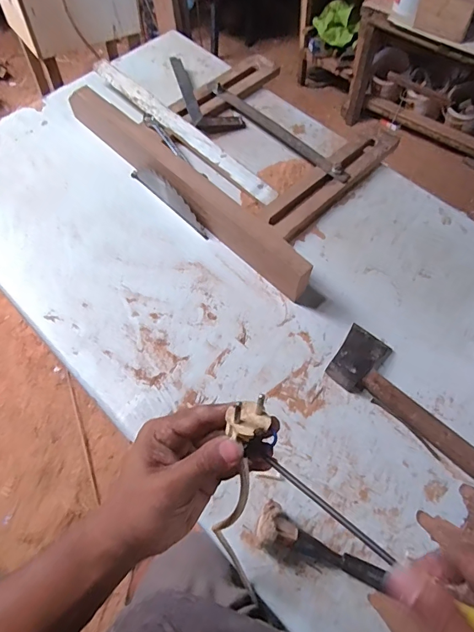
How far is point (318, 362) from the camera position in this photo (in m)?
0.680

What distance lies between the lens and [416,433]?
630 millimetres

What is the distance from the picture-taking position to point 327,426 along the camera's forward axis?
0.636 m

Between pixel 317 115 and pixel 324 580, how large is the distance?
2206 millimetres

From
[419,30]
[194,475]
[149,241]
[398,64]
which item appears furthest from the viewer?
[398,64]

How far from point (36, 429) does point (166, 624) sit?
106.2 cm

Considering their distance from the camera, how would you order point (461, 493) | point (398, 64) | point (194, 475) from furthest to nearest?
1. point (398, 64)
2. point (461, 493)
3. point (194, 475)

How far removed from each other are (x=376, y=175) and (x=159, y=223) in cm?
44.9

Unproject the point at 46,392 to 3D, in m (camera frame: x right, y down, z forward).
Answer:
(-0.644, 0.260, 1.399)

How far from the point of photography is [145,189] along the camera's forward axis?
83.2 cm

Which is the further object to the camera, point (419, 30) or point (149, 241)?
point (419, 30)

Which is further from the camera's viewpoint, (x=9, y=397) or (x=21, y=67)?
(x=21, y=67)

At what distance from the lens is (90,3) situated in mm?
1574

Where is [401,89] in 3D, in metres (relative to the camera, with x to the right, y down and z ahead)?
(0.744, -1.023, 1.872)

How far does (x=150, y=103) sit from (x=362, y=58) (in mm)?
1387

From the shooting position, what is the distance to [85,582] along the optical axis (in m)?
0.307

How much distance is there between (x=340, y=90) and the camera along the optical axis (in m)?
2.225

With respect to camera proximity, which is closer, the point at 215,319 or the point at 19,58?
the point at 215,319

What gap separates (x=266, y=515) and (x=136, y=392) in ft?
0.875

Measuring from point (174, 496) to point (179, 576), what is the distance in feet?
1.406

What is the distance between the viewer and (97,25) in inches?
64.72

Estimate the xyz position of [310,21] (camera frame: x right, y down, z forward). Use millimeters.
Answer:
(346, -1396, 1961)

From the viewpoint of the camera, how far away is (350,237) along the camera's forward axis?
78.7cm
